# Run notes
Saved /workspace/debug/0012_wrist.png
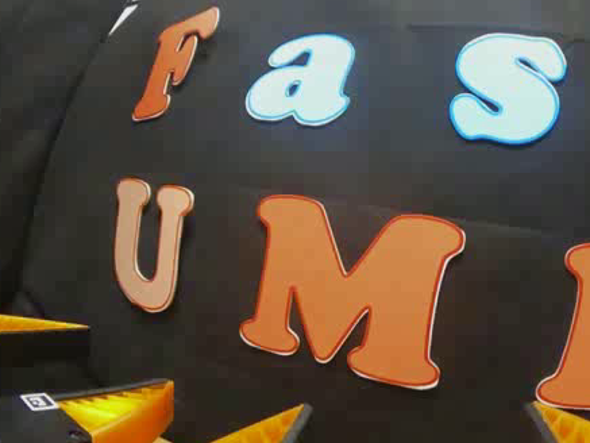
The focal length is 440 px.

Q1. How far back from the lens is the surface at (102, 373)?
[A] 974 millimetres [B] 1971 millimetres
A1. A

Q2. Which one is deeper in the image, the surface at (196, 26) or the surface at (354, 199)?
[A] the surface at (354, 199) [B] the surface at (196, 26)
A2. B

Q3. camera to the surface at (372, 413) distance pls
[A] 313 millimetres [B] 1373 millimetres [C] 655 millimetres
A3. C

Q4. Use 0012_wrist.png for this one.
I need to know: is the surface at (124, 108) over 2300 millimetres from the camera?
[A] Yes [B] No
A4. B

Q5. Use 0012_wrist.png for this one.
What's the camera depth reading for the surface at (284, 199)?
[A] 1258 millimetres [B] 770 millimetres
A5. B

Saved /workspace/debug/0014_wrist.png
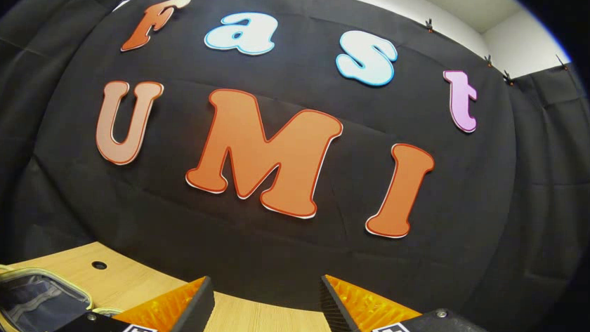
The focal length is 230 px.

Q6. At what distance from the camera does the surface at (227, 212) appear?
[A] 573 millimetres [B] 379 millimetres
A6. A

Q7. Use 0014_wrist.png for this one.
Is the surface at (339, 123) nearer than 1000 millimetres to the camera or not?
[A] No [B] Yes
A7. B

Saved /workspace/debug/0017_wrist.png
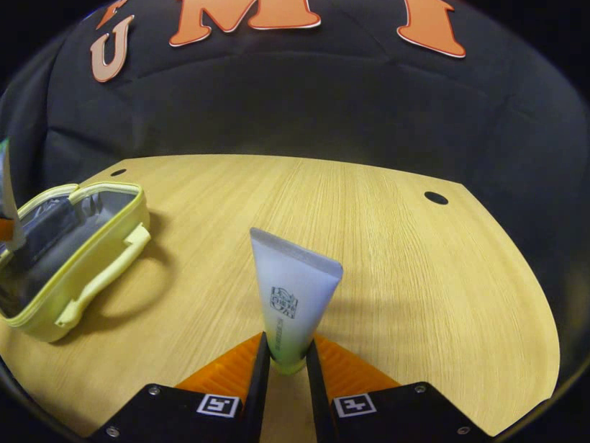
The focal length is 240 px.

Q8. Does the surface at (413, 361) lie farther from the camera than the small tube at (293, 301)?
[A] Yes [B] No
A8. A

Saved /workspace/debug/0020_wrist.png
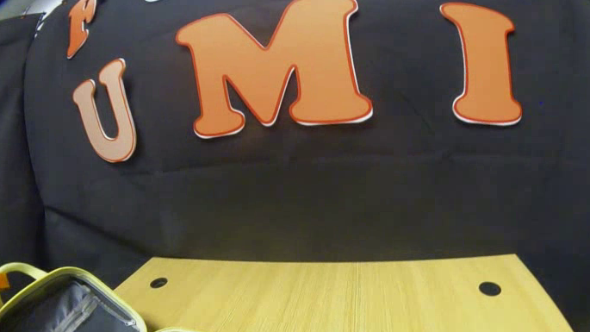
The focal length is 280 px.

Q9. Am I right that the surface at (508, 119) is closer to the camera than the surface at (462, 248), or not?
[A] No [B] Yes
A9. B

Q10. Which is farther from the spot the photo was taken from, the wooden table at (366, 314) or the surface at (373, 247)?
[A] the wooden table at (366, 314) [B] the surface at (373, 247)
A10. B

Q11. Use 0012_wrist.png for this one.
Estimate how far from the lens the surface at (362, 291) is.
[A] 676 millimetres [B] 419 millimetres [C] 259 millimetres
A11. A

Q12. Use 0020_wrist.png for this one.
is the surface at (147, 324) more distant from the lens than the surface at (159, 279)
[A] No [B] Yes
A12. A

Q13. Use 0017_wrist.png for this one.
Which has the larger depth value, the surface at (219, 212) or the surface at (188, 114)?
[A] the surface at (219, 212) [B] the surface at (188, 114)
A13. B

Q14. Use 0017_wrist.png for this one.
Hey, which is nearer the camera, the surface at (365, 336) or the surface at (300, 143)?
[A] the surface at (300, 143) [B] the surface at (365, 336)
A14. B

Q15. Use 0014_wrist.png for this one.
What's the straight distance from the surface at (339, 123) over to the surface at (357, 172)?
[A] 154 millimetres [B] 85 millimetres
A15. A

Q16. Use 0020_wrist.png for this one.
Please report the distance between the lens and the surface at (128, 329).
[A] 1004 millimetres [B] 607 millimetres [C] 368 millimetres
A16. C

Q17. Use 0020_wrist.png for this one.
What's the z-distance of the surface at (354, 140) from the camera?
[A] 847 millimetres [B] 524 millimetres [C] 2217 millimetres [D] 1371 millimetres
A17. B

